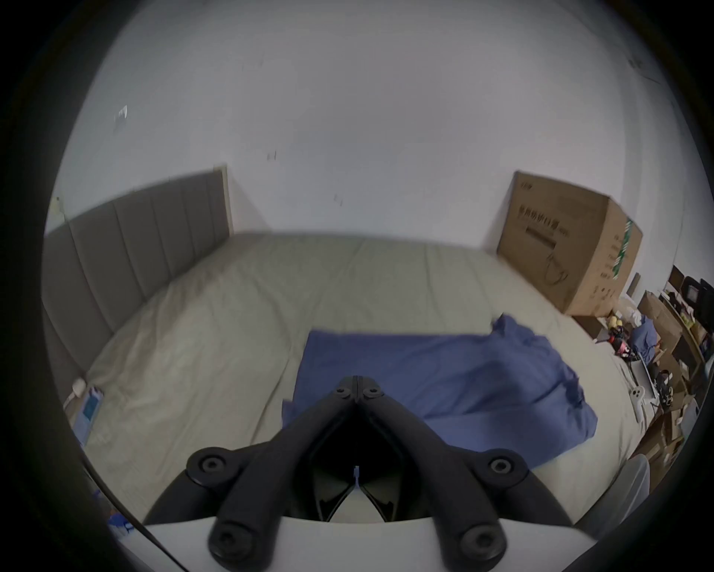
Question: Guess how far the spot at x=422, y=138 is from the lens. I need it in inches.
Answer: 30.7 inches

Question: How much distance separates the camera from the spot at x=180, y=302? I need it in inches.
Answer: 18.5 inches

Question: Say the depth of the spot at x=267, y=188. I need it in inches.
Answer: 35.6 inches

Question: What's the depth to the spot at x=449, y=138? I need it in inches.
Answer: 30.3 inches

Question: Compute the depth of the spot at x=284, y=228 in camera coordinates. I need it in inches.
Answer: 40.0 inches

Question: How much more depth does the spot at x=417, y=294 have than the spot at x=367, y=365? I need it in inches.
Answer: 8.8 inches

